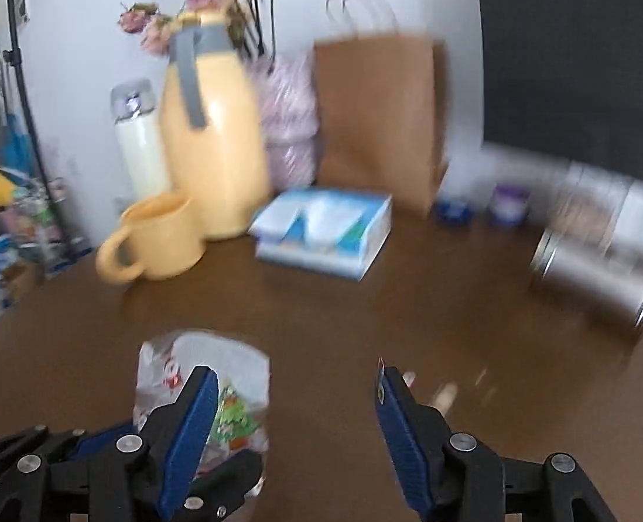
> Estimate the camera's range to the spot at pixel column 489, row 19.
I'd say 29.9 cm.
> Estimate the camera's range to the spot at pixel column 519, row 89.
I'd say 31.9 cm.
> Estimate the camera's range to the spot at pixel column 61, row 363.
I'd say 27.0 cm.
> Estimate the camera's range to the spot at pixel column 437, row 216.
I'd say 49.0 cm.
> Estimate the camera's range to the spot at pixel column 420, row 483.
I'd say 6.7 cm.
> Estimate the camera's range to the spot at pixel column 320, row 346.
I'd say 28.9 cm.
